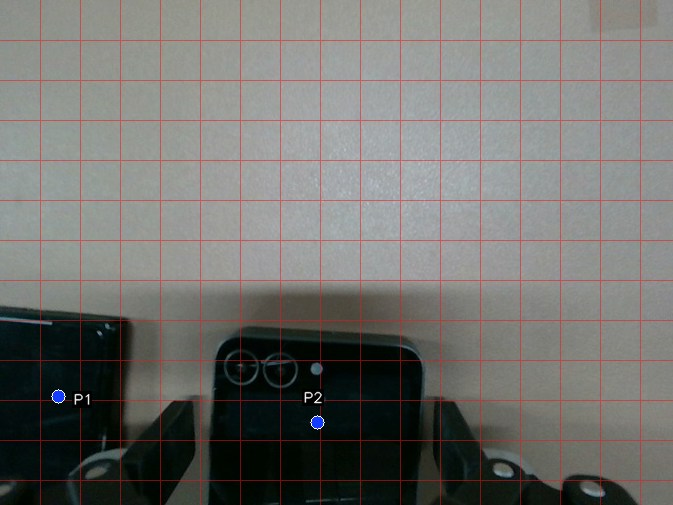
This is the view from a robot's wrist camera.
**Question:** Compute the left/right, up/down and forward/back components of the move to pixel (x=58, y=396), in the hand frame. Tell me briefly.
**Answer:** 0.089 m left, 0.015 m up and 0.021 m back from the fingertips.

